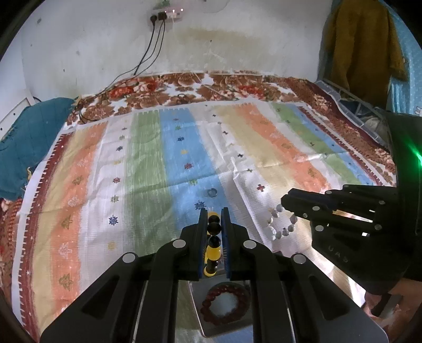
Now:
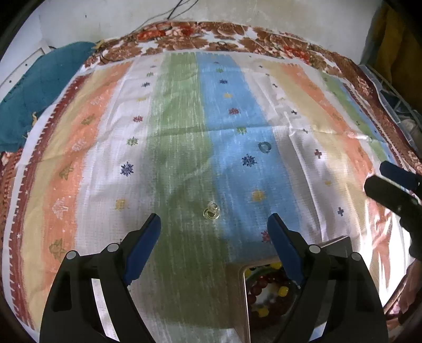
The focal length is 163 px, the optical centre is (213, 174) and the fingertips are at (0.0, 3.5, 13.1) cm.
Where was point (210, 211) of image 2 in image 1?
[174, 245]
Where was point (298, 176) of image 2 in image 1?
[243, 211]
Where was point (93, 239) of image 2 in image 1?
[94, 272]
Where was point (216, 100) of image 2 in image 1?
[175, 157]
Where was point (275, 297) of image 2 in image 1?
[236, 303]
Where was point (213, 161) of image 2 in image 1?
[173, 209]
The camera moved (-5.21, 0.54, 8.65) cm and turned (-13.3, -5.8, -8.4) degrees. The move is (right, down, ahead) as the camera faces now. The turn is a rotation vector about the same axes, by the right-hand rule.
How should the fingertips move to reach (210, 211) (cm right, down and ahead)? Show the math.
Same point in image 1: (174, 245)
Lens distortion: too large to triangulate
Depth ~ 20.4 cm
Right of the camera ~ -0.4 cm
Down from the camera ~ 4.8 cm
Offset = (right, down, depth) - fingertips = (-0.4, 4.8, 20.4) - (0.0, 3.5, 13.1) = (-0.4, 1.3, 7.3) cm
Would closing now pinch that exact spot? no
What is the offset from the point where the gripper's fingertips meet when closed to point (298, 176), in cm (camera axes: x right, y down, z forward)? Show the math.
Same point in image 1: (243, 211)
Lens distortion: too large to triangulate
Depth ~ 23.7 cm
Right of the camera ~ 13.7 cm
Down from the camera ~ 0.4 cm
Offset = (right, down, depth) - fingertips = (13.7, 0.4, 23.7) - (0.0, 3.5, 13.1) = (13.7, -3.1, 10.6) cm
Would closing now pinch that exact spot? no
